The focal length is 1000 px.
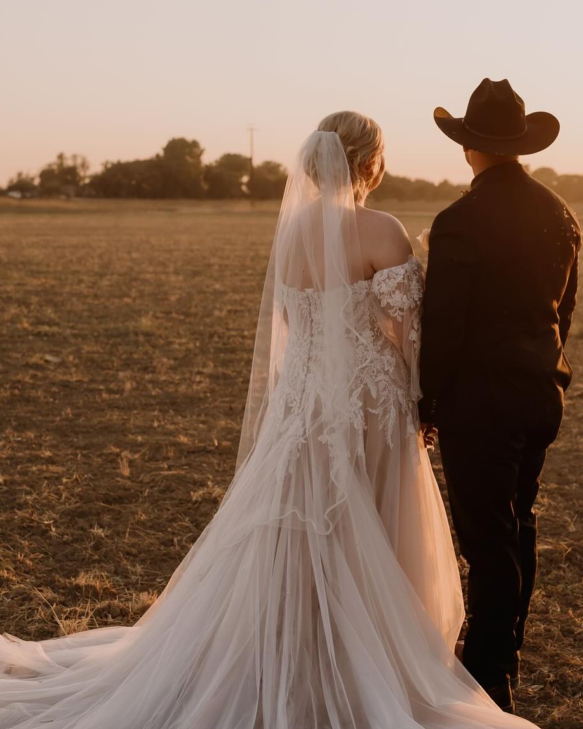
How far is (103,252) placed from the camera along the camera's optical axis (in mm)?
29113

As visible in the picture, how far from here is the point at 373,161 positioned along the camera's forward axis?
4003 millimetres

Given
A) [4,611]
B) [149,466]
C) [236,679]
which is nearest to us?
[236,679]

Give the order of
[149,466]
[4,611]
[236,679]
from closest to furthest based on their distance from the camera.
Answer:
[236,679]
[4,611]
[149,466]

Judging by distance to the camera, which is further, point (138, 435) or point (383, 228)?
point (138, 435)

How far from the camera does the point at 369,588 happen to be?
154 inches

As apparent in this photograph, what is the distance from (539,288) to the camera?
3.99 m

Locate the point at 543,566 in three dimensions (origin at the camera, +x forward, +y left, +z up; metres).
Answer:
(6.10, -1.55, -1.24)

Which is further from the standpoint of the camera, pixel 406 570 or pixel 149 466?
pixel 149 466

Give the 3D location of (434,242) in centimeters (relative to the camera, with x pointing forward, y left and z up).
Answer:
(389, -56, 48)

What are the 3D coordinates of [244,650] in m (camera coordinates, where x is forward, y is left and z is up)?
(3.79, 0.18, -1.09)

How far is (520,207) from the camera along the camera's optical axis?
13.0 ft

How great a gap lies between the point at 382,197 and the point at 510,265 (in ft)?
225

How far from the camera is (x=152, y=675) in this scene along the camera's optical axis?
3.85 metres

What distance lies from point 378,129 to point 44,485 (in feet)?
14.7

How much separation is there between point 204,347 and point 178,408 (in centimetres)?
340

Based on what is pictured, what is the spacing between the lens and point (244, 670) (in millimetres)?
3755

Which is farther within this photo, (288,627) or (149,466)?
(149,466)

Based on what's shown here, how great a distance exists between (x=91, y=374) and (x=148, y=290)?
26.8 feet

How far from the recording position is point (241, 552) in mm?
3955

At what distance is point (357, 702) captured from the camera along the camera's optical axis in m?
3.74

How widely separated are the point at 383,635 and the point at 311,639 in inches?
11.6

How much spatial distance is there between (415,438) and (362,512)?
430 mm
